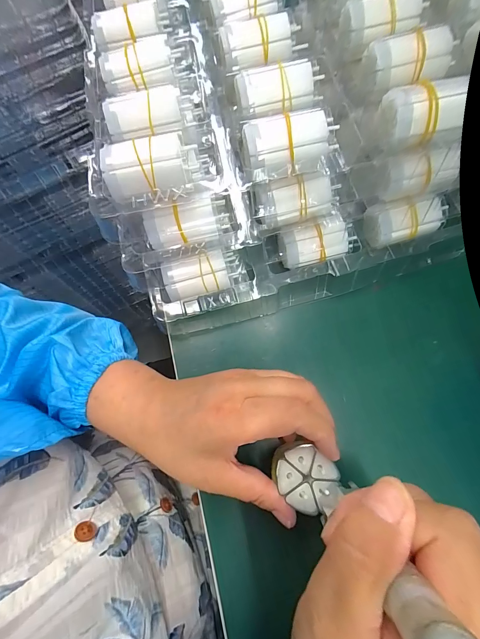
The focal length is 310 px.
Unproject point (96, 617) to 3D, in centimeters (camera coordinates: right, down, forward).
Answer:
(-7.1, 14.8, 15.3)

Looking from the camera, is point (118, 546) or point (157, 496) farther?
point (157, 496)

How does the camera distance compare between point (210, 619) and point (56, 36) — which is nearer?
point (210, 619)

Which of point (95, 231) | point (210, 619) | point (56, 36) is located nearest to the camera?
point (210, 619)

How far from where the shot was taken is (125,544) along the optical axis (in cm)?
19.3

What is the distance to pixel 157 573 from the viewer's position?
23.0 centimetres

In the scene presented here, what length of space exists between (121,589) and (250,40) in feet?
1.263

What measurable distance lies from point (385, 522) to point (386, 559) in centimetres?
1.1

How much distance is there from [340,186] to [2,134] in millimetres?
410

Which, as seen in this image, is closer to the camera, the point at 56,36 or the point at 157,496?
the point at 157,496

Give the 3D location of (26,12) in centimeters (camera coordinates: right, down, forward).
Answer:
(-20.5, -29.4, 29.6)

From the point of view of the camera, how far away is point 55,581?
0.544ft

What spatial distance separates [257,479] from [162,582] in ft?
0.403

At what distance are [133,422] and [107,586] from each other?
0.279 ft

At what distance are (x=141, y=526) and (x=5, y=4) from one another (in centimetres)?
48.7

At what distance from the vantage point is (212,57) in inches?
10.05

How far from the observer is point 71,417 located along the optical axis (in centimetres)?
23.7

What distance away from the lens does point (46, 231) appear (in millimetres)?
524

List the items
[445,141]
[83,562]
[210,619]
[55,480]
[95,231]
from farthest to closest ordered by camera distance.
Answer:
[95,231]
[210,619]
[445,141]
[55,480]
[83,562]

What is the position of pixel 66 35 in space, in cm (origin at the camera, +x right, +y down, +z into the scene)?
(-18.3, -30.0, 32.7)

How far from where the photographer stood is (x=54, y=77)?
0.353 m

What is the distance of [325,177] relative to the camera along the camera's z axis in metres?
0.238

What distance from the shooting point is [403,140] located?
220 millimetres
